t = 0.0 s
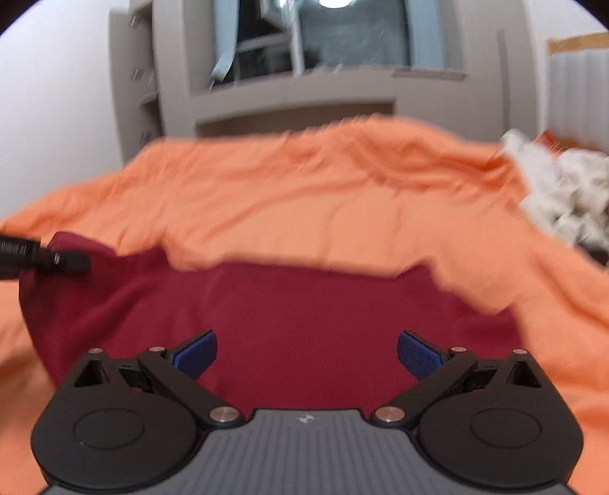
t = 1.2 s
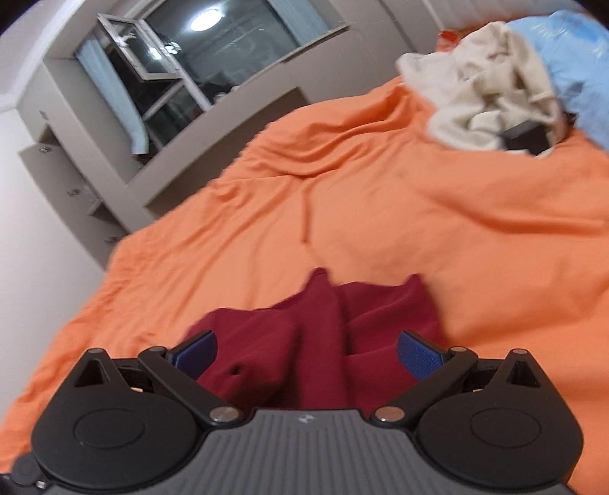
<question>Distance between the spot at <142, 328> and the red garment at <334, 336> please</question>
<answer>about 557 millimeters</answer>
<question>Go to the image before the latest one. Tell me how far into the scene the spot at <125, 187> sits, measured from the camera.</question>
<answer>about 934 millimeters</answer>
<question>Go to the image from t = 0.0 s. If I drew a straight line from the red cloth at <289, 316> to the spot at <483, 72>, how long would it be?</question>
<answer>about 1850 millimeters</answer>
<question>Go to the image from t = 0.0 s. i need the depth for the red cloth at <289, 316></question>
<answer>about 252 millimeters</answer>
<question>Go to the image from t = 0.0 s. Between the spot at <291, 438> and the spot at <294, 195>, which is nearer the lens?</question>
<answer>the spot at <291, 438></answer>
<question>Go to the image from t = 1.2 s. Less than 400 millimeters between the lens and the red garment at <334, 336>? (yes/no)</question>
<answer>yes</answer>
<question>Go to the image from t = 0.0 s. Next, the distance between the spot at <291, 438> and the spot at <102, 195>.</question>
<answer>about 1146 millimeters</answer>
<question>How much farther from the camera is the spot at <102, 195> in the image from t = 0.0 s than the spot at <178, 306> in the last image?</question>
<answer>293 millimeters</answer>
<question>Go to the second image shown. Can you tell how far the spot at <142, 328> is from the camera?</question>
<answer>about 577 millimeters</answer>
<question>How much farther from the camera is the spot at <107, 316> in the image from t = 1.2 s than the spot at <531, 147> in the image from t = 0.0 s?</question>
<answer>323 millimeters</answer>
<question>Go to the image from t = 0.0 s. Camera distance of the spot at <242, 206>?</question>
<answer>about 586 millimeters</answer>
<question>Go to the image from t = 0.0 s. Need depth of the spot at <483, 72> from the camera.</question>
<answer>about 1158 millimeters</answer>
